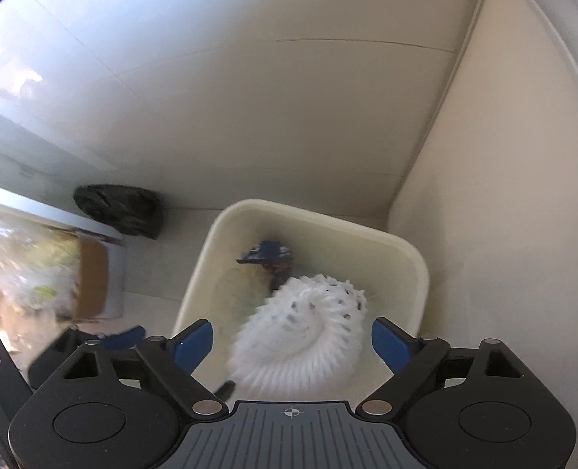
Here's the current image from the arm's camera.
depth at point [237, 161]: 47.2 cm
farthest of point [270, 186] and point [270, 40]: Point [270, 186]
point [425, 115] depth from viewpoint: 27.7 cm
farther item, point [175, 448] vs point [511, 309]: Point [511, 309]
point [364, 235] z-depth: 28.0 cm
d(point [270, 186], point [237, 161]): 10.5 cm
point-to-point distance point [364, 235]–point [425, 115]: 15.3 cm
